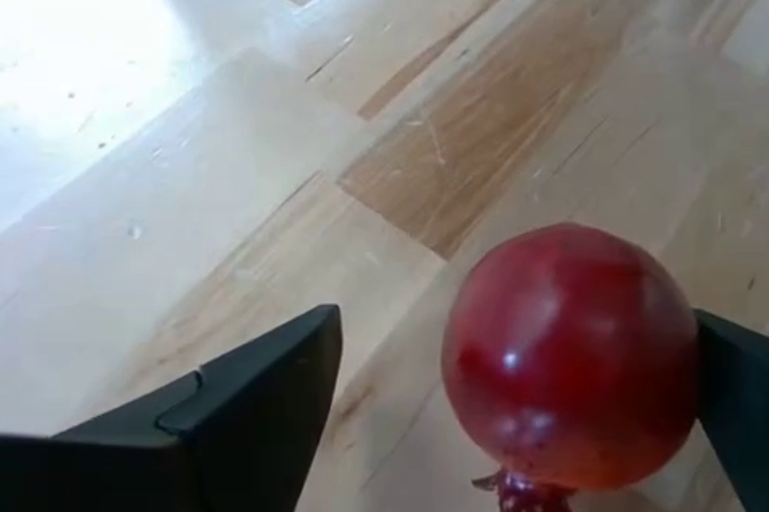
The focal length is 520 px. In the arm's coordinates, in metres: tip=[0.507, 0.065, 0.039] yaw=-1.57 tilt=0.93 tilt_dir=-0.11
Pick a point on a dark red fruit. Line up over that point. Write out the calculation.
Dark red fruit: at (570, 355)
Where the gripper would land: (510, 340)
Error right in the picture ≈ 0.004 m
Error up in the picture ≈ -0.012 m
Picture right, in the arm's axes = (cos(yaw), sin(yaw)) = (cos(-1.57), sin(-1.57)) = (0.001, -1.000)
Picture up, in the arm's axes = (-sin(yaw), cos(yaw)) = (1.000, 0.001)
Move = error right × picture right + error up × picture up = 0.004 × (0.001, -1.000) + (-0.012) × (1.000, 0.001) = (-0.012, -0.004) m
Goal = tip + move = (0.507, 0.065) + (-0.012, -0.004) = (0.495, 0.061) m
Distance to move = √((-0.012)² + (-0.004)²) = 0.013 m
Lined up before the move (within 0.02 m)? 0.013 < 0.02, so yes
